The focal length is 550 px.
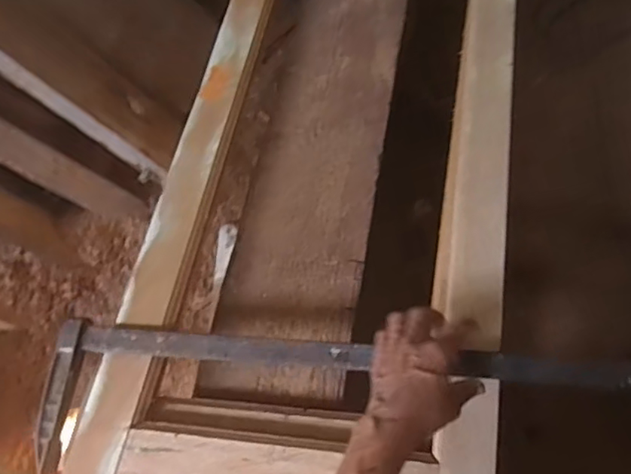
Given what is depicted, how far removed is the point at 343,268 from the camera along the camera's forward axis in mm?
786

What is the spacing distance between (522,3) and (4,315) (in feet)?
5.624

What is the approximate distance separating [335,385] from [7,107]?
0.868 metres

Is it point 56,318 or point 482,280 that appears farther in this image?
point 56,318

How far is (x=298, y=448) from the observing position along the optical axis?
0.648 meters

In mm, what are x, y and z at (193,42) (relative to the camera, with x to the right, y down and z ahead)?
(-275, -462, 1337)

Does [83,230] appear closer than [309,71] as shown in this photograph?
No

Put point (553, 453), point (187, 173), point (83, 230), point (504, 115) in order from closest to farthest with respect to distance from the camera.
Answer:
point (504, 115) < point (187, 173) < point (553, 453) < point (83, 230)

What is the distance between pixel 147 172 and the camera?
127.5 cm

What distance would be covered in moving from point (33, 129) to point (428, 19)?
108.4cm

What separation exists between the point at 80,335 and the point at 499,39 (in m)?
0.693

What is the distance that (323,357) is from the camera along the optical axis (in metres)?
0.657

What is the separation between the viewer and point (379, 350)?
59.1 centimetres

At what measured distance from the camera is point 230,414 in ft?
2.353

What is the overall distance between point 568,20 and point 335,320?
1.476 meters

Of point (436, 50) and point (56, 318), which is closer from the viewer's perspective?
point (56, 318)

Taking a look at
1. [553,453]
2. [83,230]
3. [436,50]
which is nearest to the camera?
[553,453]

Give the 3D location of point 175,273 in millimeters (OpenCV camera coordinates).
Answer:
(-175, 44, 778)

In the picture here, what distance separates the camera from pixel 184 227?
79.3 cm

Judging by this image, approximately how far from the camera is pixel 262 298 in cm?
79.9

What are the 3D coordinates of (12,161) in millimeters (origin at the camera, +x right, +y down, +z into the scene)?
(-565, -152, 1177)

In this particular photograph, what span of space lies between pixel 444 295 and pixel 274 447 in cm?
26.0

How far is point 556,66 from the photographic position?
5.693ft
